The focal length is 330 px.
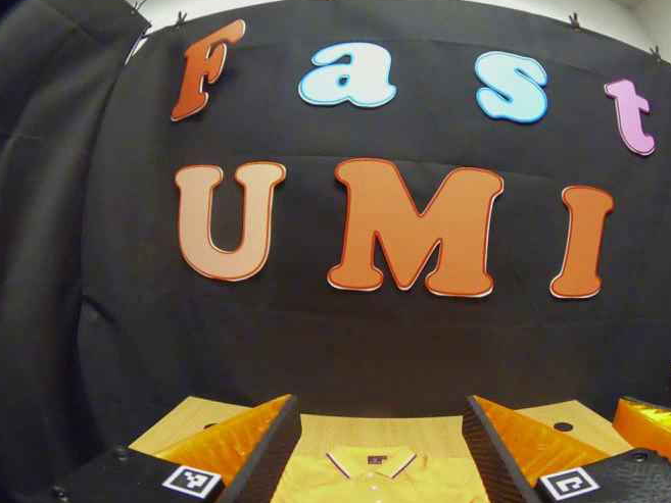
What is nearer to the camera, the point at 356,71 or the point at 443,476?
the point at 443,476

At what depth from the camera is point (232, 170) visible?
0.778 m

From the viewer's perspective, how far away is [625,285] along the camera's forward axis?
60.5 cm

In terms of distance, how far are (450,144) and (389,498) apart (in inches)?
33.33

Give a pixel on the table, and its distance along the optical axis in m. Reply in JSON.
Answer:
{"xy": [189, 420], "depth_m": 0.667}

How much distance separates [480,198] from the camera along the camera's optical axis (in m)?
0.675

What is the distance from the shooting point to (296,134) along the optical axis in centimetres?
75.0

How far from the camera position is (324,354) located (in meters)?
0.750

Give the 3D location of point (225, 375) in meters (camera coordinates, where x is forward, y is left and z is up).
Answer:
(0.789, 0.308, -0.373)

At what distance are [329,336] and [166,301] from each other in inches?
18.02

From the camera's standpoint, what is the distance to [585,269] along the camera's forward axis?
61.9 cm

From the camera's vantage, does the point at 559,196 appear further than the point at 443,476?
Yes

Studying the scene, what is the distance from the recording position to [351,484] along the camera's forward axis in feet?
1.536

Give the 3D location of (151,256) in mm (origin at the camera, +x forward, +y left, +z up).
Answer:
(801, 510, -12)

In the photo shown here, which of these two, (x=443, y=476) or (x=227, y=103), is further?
(x=227, y=103)

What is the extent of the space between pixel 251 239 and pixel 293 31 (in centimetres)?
70.3

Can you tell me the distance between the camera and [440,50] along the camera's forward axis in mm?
684

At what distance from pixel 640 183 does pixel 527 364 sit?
2.178 feet
